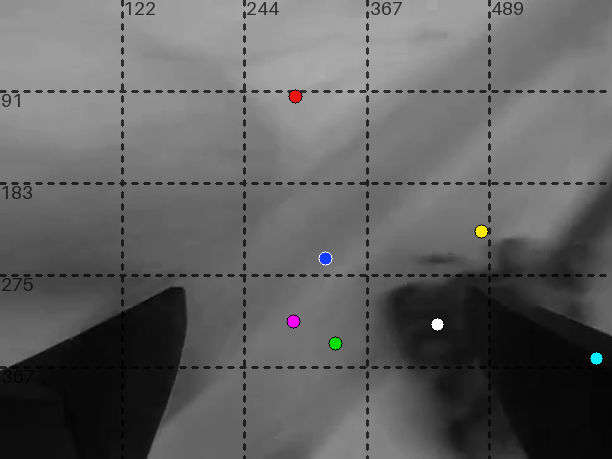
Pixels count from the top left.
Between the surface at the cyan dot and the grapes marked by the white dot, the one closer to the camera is the surface at the cyan dot.
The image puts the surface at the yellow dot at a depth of 19.0 cm.
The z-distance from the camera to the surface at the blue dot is 15.0 cm.
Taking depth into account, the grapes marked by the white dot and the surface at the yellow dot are 5.4 cm apart.
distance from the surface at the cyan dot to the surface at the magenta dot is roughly 9.1 cm
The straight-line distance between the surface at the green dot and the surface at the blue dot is 3.1 cm.
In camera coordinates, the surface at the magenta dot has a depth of 14.2 cm.
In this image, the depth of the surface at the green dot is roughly 14.9 cm.
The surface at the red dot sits 15.0 cm from the camera.
